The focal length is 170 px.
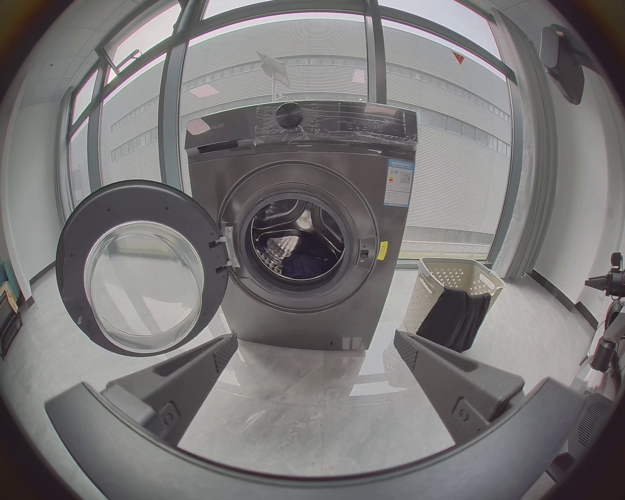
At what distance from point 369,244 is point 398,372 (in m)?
0.545

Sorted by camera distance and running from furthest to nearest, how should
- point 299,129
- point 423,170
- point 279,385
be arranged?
point 423,170 > point 279,385 > point 299,129

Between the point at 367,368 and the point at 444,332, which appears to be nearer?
the point at 444,332

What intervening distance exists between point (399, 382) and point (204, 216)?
0.847 meters

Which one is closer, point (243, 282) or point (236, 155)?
point (236, 155)

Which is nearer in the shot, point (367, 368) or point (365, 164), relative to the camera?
point (365, 164)

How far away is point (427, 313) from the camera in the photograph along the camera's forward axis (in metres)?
0.569

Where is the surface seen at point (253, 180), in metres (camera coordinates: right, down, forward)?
(-0.144, -0.169, 0.383)

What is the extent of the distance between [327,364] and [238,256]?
20.89 inches

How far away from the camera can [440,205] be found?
44.00 inches

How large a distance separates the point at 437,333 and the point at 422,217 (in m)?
0.962

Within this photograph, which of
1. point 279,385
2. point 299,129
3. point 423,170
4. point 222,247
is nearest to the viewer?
point 299,129

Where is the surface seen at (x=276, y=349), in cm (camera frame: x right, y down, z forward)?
(-15.3, 42.6, 64.7)

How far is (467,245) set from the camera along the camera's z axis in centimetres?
125.3

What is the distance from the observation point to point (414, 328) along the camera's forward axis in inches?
25.50

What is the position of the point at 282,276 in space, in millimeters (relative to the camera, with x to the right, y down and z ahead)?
(-107, 94, 585)

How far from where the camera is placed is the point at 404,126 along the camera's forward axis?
296 millimetres

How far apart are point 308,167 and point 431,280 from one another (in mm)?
580

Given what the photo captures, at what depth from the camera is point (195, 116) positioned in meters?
0.887

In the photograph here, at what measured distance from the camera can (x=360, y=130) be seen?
30.7 centimetres

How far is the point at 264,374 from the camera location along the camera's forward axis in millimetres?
542

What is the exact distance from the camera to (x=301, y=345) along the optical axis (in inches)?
24.76

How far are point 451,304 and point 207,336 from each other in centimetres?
101.4
